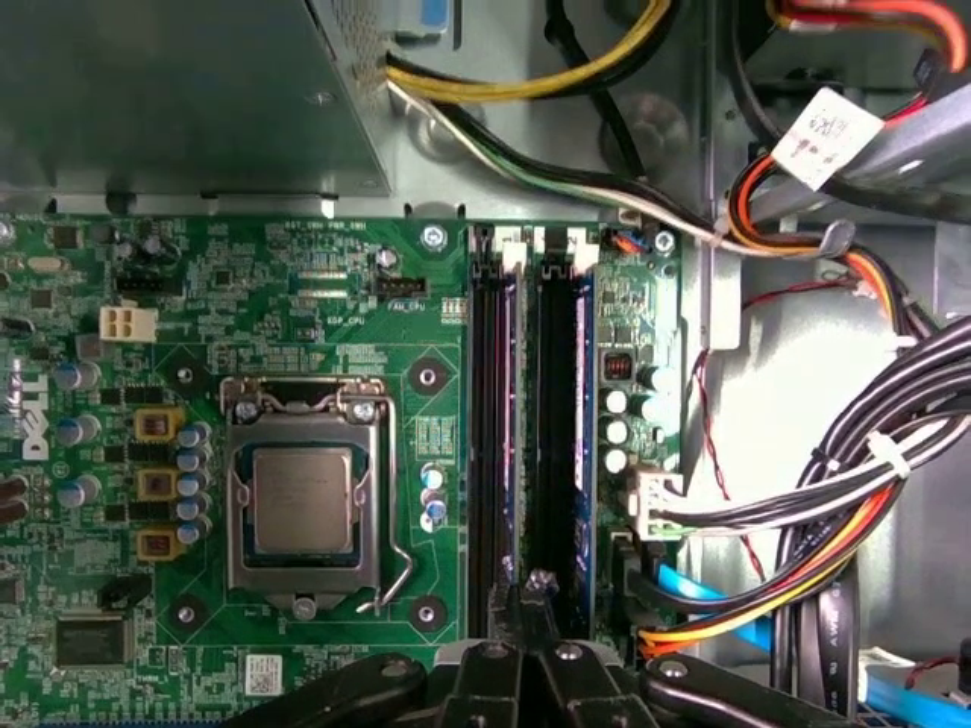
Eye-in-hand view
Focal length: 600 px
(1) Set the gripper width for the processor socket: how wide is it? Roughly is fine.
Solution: 30 mm.
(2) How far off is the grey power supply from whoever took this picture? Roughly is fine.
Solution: 118 mm.
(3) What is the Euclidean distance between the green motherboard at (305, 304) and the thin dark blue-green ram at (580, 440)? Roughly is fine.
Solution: 94 mm.
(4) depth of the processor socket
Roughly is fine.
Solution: 182 mm.
